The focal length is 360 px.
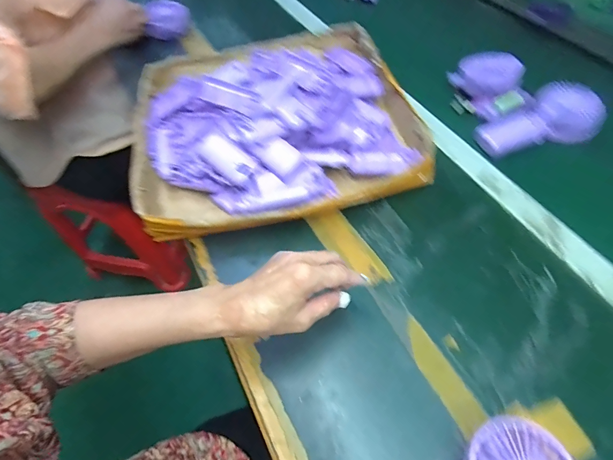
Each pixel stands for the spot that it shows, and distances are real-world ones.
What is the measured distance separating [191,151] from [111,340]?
29.2cm

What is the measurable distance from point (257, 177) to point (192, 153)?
0.375 ft

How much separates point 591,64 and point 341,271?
964 millimetres

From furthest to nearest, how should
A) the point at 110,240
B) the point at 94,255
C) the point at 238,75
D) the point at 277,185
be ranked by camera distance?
the point at 110,240 > the point at 94,255 > the point at 238,75 > the point at 277,185

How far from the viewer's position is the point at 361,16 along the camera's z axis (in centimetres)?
110.6

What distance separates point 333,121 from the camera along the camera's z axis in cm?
52.9

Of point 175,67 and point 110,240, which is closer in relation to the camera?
point 175,67

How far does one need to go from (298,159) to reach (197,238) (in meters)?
0.17

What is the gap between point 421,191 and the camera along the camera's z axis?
1.660 ft

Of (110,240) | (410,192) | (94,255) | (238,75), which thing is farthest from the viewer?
(110,240)

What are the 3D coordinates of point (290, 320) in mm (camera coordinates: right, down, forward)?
(-14, 79, 309)

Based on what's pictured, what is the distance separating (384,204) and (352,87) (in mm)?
235

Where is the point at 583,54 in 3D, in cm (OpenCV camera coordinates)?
(67.1, -42.4, 86.0)

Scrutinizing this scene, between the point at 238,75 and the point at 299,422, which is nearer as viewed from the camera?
the point at 299,422

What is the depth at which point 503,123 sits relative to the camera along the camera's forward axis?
0.56m

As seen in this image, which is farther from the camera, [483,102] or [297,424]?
[483,102]

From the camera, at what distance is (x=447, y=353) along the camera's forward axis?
0.38m

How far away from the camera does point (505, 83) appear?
0.60m

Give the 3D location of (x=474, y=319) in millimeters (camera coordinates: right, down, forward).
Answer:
(189, 101, 401)

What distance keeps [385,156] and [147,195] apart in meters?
0.35

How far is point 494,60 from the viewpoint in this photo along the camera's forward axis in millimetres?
612

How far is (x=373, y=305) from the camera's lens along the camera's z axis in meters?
0.42

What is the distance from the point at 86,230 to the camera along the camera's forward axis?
1336 mm
